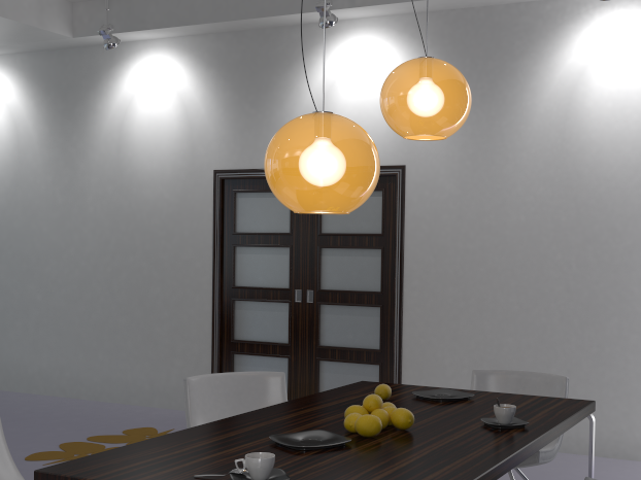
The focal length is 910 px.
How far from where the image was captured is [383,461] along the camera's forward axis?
2.70 m

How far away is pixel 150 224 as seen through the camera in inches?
320

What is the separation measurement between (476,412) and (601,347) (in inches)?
117

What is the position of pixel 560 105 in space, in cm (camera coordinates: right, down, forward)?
(168, -95, 636)

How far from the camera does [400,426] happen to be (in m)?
3.15

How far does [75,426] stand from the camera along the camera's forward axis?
7197 millimetres

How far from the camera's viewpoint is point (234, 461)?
2697mm

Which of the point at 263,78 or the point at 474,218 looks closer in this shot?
the point at 474,218

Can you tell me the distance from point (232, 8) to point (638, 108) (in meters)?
3.25

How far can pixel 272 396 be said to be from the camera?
14.7ft

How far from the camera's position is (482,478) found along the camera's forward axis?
100 inches

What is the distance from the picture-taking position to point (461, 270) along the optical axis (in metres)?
6.70

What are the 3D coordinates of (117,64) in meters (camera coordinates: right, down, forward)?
(-1.78, -1.55, 8.32)

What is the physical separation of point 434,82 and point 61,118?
19.5 ft

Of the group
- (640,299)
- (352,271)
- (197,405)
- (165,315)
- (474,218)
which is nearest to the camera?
(197,405)

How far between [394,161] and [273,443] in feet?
14.0

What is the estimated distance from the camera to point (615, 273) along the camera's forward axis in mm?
6147

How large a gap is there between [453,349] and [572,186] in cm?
148

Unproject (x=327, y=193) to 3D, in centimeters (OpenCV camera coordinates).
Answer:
(2, -14, 271)

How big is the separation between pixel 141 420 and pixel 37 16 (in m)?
3.43

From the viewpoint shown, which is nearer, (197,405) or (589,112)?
(197,405)

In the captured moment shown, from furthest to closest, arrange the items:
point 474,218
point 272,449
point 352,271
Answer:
point 352,271, point 474,218, point 272,449
